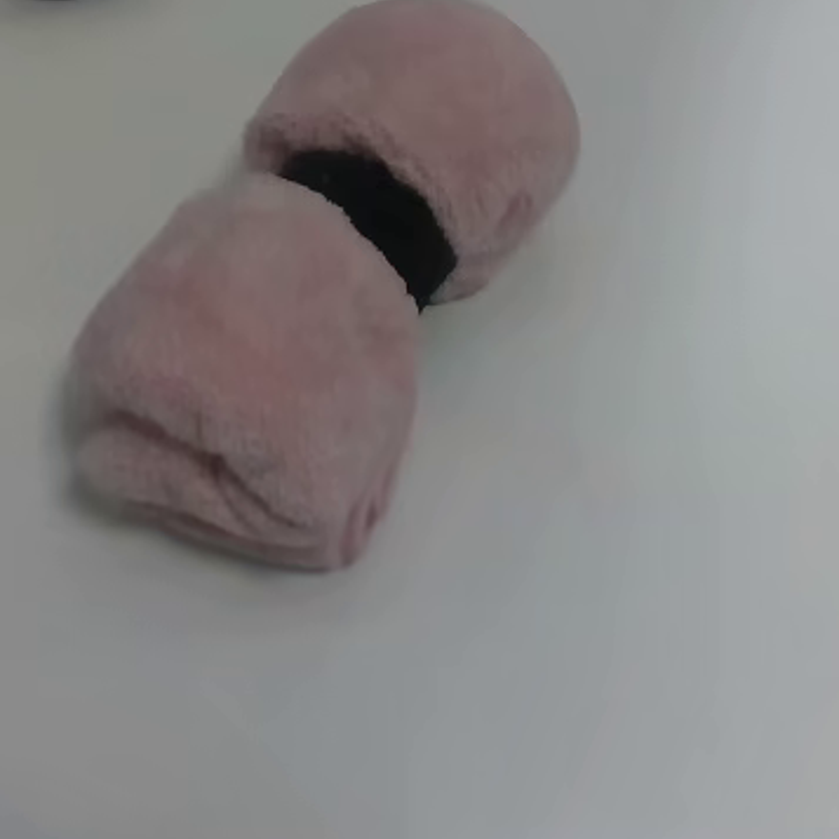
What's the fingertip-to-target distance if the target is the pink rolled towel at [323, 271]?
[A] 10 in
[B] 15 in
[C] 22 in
A
